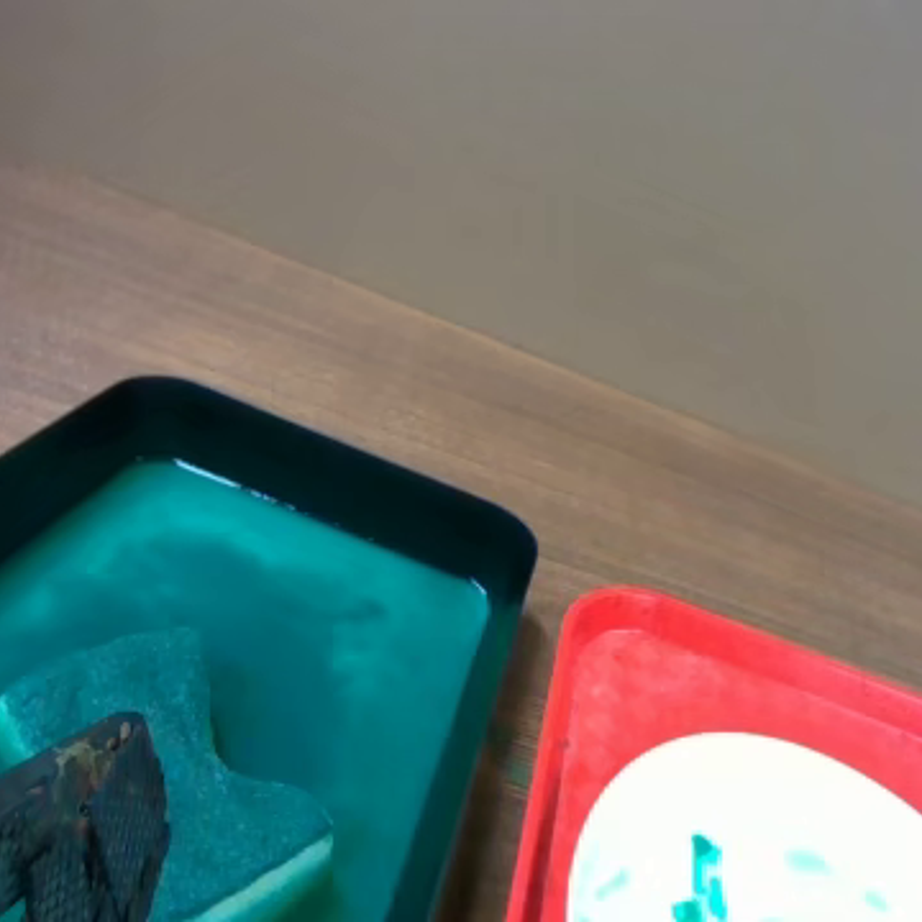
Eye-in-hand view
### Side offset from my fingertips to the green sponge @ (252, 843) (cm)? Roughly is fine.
8 cm to the left

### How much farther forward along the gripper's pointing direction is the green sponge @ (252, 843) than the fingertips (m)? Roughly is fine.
0.07 m

